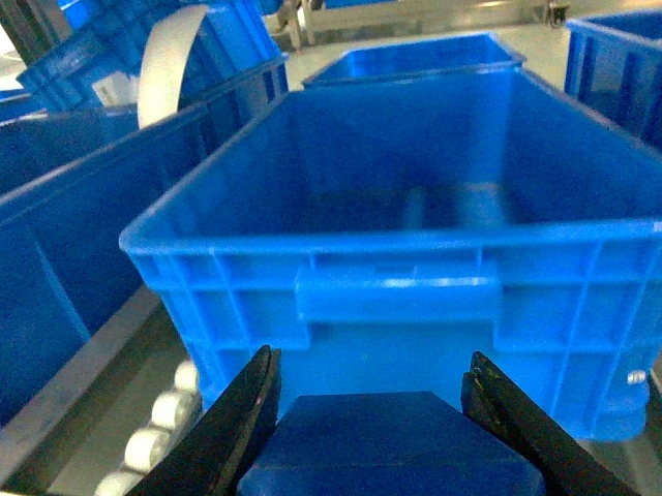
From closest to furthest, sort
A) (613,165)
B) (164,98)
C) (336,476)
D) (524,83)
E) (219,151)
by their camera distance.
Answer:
(336,476), (613,165), (219,151), (524,83), (164,98)

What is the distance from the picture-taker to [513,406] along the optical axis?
7.8 cm

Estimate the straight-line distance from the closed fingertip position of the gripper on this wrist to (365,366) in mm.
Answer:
168

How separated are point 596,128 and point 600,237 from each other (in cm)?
17.1

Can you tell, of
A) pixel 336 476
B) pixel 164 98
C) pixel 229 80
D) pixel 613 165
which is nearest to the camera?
pixel 336 476

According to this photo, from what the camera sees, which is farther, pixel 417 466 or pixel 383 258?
pixel 383 258

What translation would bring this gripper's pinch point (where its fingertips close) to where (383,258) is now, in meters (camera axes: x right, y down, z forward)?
(0.014, -0.023, 0.112)

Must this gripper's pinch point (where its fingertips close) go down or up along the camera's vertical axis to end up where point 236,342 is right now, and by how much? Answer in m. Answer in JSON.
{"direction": "down", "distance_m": 0.030}

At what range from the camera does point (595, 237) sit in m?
0.187

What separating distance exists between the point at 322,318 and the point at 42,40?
3.418ft

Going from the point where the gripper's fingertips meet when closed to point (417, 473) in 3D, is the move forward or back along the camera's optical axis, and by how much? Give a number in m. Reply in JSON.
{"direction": "back", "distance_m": 0.037}

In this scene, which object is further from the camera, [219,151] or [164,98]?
[164,98]

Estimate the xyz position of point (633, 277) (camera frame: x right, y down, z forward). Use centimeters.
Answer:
(14.1, 0.9, 19.8)

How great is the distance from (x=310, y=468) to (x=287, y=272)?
0.527 ft

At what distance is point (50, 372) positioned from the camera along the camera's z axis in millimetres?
368

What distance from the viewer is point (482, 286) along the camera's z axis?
198 mm

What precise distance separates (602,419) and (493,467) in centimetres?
24.8

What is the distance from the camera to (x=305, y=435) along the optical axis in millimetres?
80

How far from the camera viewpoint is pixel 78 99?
2.314 feet

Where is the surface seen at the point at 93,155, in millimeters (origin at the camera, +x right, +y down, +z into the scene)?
(-241, -102, 408)

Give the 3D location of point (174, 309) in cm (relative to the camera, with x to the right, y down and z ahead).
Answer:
(-10.4, 3.2, 26.4)

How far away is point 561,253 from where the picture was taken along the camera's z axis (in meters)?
0.197

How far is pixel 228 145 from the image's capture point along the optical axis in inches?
15.38

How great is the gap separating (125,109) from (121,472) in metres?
0.556

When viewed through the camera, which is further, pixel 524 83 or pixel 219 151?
pixel 524 83

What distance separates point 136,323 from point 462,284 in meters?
0.342

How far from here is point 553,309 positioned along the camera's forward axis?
0.217 meters
